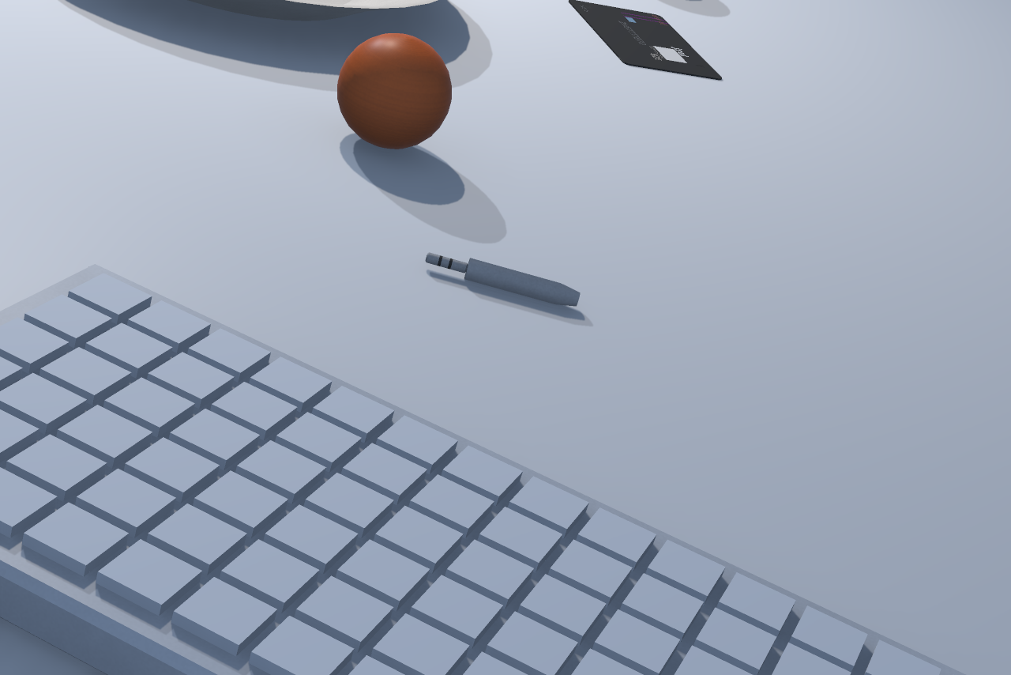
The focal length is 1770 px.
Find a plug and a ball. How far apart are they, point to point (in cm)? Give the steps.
Plug: pixel (509, 280), depth ≈ 58.2 cm
Ball: pixel (394, 91), depth ≈ 63.9 cm
Difference across the image ≈ 8.1 cm
Depth difference = 63.9 - 58.2 = 5.7 cm
Distance = sqrt(difference across the image^2 + depth difference^2) = sqrt(8.1^2 + 5.7^2) = 9.9 cm
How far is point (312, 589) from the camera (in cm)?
39.2
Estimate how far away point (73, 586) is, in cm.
37.1
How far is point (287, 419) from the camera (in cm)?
44.9
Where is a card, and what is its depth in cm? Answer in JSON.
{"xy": [644, 39], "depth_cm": 88.2}
